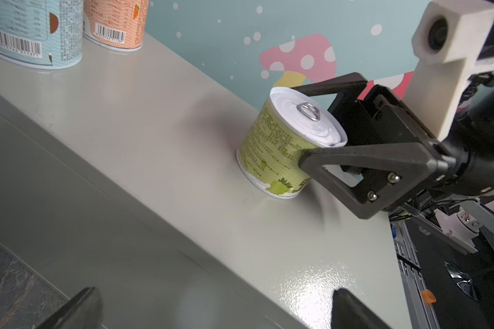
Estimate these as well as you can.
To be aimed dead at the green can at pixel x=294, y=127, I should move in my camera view up.
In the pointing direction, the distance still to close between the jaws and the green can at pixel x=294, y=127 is 0.10 meters.
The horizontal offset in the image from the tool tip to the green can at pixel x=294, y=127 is 0.06 meters right.
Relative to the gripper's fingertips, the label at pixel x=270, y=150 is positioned 0.05 meters right, 0.02 meters up and 0.11 meters forward.
